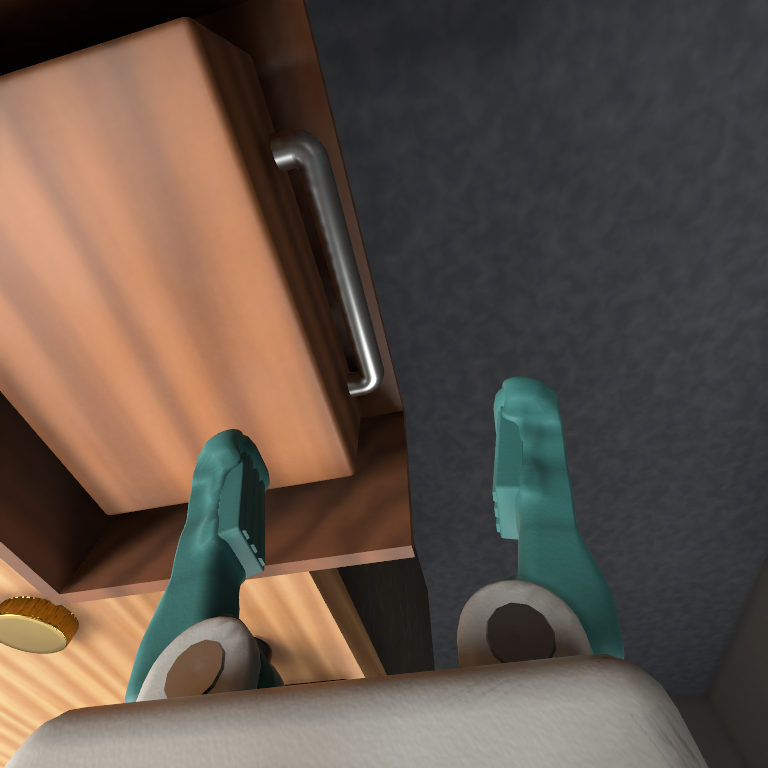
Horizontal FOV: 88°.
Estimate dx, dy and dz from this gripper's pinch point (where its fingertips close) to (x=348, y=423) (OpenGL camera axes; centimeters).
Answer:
(-1.4, -0.4, -7.0)

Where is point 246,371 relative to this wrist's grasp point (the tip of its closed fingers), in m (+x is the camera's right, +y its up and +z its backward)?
(-0.052, 0.020, -0.036)

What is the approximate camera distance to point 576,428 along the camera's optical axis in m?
1.253

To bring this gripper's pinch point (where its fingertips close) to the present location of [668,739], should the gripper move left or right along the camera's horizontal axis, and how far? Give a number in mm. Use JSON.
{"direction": "right", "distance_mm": 27}

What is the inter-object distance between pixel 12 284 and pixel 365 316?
126 mm

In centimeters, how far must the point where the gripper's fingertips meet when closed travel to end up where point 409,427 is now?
114.3

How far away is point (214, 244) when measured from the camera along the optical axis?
0.133 metres

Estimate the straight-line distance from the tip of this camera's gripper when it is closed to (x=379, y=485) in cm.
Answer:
9.1

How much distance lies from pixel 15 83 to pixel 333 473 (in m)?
0.166

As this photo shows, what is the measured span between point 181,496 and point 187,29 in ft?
0.589

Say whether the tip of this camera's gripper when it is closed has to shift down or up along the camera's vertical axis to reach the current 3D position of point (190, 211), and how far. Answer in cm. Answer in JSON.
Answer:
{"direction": "up", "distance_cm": 7.0}

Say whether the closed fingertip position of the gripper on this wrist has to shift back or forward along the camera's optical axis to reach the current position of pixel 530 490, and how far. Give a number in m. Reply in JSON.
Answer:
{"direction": "back", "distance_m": 0.043}

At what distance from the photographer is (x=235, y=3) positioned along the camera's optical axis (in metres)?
0.154

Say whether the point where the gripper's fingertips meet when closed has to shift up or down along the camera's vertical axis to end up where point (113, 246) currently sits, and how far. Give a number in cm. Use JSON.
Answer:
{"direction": "up", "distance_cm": 6.1}

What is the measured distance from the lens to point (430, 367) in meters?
1.142

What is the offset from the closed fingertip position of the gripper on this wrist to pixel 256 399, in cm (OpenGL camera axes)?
(-5.0, 0.8, -4.3)

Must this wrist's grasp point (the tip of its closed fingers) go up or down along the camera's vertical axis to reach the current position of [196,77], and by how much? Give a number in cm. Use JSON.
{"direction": "up", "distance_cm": 9.9}

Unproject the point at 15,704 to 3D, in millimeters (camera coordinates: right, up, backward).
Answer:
(-474, -412, -513)

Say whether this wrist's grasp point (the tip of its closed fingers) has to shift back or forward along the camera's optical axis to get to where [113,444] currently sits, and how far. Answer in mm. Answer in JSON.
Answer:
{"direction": "forward", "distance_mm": 56}

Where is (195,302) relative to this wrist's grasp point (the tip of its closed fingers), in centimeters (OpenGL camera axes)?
(-6.5, 4.4, -2.1)
